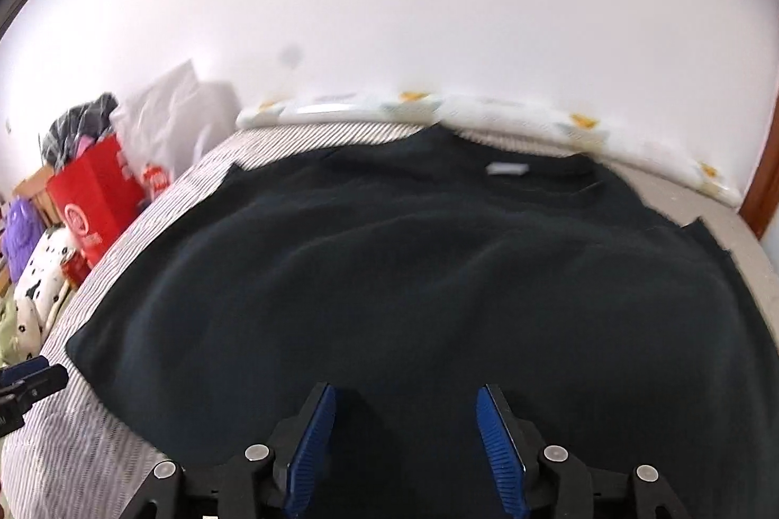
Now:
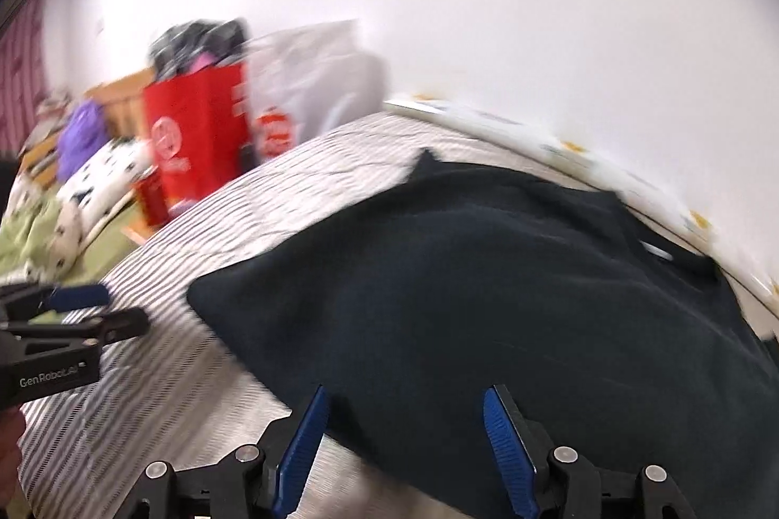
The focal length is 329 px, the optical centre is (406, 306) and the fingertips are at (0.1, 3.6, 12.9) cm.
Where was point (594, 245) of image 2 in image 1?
[413, 191]
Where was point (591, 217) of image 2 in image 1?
[408, 163]
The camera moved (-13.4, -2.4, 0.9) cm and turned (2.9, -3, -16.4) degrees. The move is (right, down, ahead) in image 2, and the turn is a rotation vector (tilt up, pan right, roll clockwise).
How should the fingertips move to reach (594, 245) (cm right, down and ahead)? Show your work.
In image 1: (413, 191)
Lens distortion: too large to triangulate
Estimated depth: about 26.2 cm
Right of the camera: about 17.2 cm
Down from the camera: about -5.6 cm
From the fingertips = (right, down, depth) - fingertips = (17.2, -5.6, 26.2) - (0.1, 3.6, 12.9) = (17.1, -9.2, 13.3) cm
If I closed now, would that point be between the fingertips? no
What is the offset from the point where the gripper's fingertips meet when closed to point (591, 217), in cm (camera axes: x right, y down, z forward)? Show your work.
In image 1: (408, 163)
Lens distortion: too large to triangulate
Estimated depth: about 27.8 cm
Right of the camera: about 18.2 cm
Down from the camera: about -8.8 cm
From the fingertips = (right, down, depth) - fingertips = (18.2, -8.8, 27.8) - (0.1, 3.6, 12.9) = (18.1, -12.4, 14.9) cm
If I closed now, would that point be between the fingertips? no
